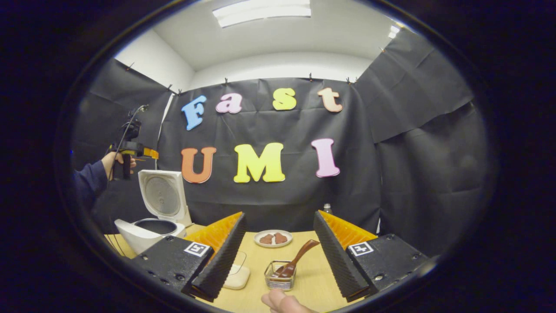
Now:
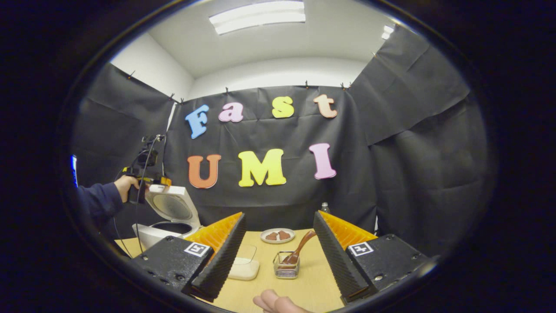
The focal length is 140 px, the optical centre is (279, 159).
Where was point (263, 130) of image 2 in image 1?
[262, 122]
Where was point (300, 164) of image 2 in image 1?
[301, 160]
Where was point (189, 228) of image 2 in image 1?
[173, 226]
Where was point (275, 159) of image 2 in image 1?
[274, 153]
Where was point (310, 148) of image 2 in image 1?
[312, 143]
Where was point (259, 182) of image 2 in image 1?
[256, 178]
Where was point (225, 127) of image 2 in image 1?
[222, 119]
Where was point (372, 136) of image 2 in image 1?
[379, 133]
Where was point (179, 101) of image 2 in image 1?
[176, 92]
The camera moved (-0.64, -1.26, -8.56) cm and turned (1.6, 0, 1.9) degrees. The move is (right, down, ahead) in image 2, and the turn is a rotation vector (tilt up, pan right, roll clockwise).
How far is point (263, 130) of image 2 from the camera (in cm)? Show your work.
Same point in image 1: (262, 122)
Lens distortion: too large to triangulate
Depth by eye ≈ 110.7 cm
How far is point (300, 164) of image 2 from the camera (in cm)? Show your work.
Same point in image 1: (301, 160)
Lens distortion: small
With the camera's turn undone = (301, 160) rotated by (-1.6, 0, -1.9) degrees = (301, 163)
Shift in x = 301 − 300 = 1 px, too small to triangulate
Depth by eye ≈ 102.1 cm
